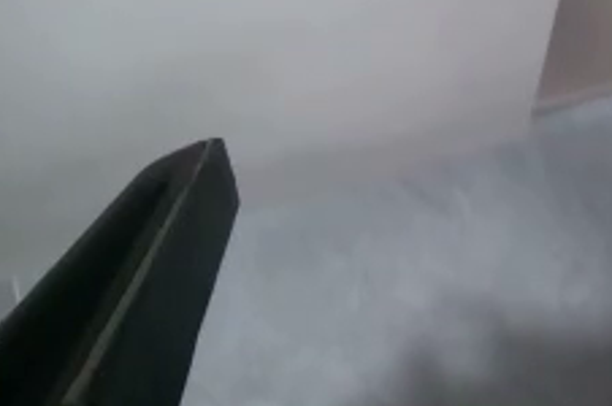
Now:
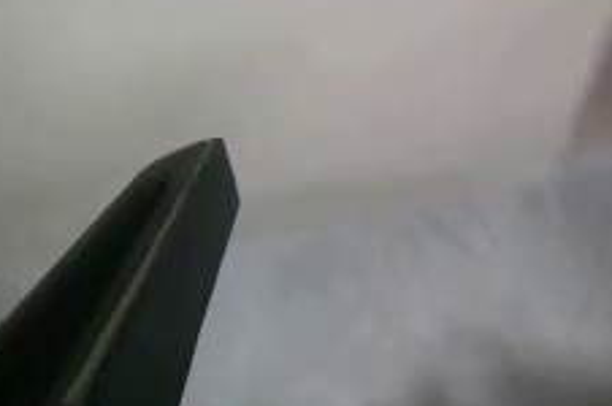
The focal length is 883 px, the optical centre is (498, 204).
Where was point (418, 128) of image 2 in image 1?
[377, 91]
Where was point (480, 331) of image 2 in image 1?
[470, 296]
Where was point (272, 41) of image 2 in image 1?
[201, 6]
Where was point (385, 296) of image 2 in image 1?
[372, 267]
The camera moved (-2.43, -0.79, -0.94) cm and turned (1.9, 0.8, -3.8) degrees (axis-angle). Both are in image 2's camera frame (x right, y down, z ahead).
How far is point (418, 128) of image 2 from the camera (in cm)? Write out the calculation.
In image 1: (377, 91)
Lens distortion: small
Corrected for the turn = (377, 91) rotated by (-1.9, -0.8, 3.8) degrees = (372, 112)
Disparity in x = 372 - 418 = -46 px
Pixels from centre = 372 - 498 = -126 px
Depth = (focal length * move right - pixels from centre * move ahead) / disparity = (883 * (-2.43) - (-126) * (-0.94)) / (-46) = (-2145.69 - 118.44) / (-46) = -2264.13 / (-46) = 49.2 cm
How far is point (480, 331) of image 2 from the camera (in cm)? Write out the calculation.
In image 1: (470, 296)
Lens distortion: small
Corrected for the turn = (470, 296) rotated by (-1.9, -0.8, 3.8) degrees = (450, 323)
Disparity in x = 450 - 480 = -30 px
Pixels from centre = 450 - 498 = -48 px
Depth = (focal length * move right - pixels from centre * move ahead) / disparity = (883 * (-2.43) - (-48) * (-0.94)) / (-30) = (-2145.69 - 45.12) / (-30) = -2190.81 / (-30) = 73.0 cm
